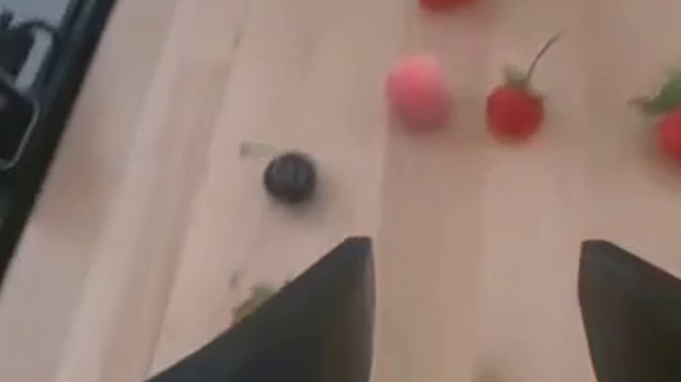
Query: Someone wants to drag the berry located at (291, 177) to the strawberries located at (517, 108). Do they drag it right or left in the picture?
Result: right
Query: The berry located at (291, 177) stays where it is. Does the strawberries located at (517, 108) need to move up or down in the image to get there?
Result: down
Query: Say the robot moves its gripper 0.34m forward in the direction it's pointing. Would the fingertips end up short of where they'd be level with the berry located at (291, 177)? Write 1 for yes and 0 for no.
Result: 0
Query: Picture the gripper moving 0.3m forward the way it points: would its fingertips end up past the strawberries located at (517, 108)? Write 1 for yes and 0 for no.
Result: 1
